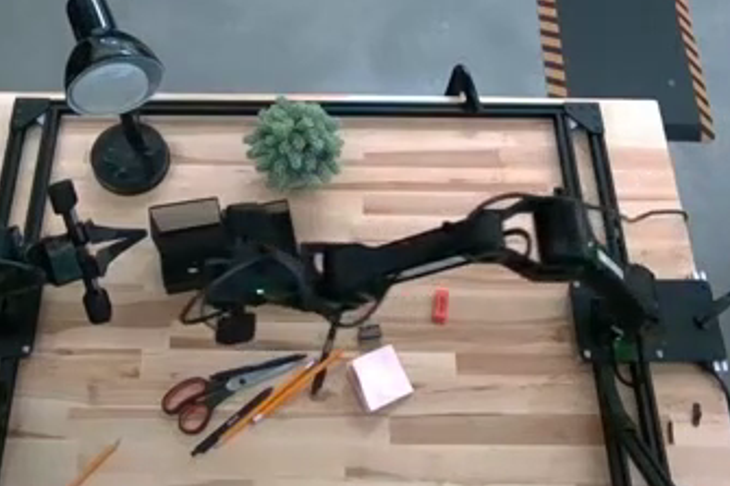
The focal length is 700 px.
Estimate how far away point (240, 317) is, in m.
0.928
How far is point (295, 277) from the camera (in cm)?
81.9
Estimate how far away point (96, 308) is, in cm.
88.0
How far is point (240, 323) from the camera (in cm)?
92.9
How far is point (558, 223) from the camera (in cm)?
72.1
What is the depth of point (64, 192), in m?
0.856
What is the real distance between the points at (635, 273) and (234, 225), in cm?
52.0
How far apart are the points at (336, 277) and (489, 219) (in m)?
0.192
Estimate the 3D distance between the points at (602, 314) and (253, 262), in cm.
46.7
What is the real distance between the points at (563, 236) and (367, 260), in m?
0.214
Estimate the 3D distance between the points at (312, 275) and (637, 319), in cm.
43.2
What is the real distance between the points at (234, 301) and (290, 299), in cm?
7.8
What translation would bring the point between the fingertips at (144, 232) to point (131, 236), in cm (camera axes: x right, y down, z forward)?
-1.6, 0.6, -0.7
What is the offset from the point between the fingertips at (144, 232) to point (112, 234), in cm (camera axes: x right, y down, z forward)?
-3.7, 0.2, -2.2
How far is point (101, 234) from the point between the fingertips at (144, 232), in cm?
5.8
